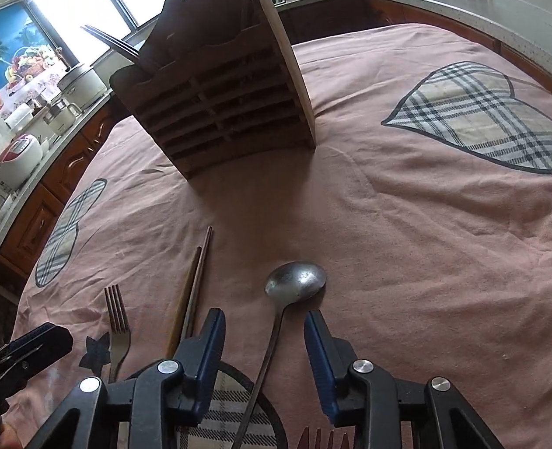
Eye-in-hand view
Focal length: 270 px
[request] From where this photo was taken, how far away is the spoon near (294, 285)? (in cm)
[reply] 14.3 centimeters
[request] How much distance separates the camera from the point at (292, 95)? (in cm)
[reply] 19.1 centimeters
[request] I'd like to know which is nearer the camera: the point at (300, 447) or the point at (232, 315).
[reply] the point at (300, 447)
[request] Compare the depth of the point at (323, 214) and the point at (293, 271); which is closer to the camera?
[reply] the point at (293, 271)
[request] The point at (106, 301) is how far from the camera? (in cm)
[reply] 18.1 centimeters
